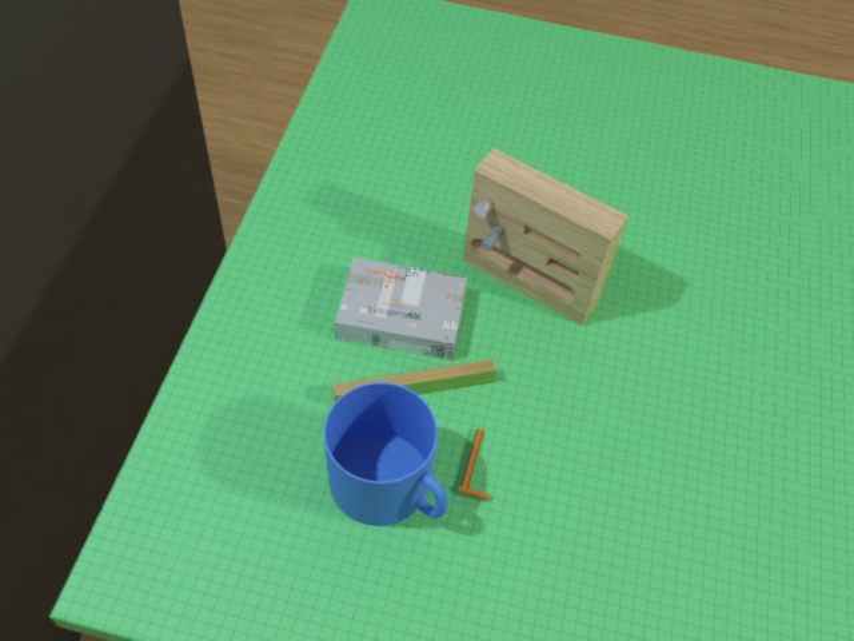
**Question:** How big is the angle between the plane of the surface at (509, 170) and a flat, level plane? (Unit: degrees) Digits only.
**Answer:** 0

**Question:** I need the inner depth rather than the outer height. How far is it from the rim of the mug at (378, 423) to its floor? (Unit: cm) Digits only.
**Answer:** 8.8

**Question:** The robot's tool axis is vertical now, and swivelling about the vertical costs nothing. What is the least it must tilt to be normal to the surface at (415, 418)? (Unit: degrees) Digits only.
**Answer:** 89

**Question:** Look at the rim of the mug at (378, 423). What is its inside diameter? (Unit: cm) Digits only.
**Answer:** 9.1

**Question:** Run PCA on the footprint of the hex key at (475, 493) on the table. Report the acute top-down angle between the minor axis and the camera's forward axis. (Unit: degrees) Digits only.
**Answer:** 75

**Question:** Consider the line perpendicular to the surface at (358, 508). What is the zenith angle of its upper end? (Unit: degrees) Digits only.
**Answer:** 89

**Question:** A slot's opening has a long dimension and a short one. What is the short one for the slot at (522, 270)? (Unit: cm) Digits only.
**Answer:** 2.7

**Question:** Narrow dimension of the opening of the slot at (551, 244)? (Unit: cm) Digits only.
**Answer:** 1.5

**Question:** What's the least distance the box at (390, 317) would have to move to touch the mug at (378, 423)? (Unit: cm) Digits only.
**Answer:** 9.3

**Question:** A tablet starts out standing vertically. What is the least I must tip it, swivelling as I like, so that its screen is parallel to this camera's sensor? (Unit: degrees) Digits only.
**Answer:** 55

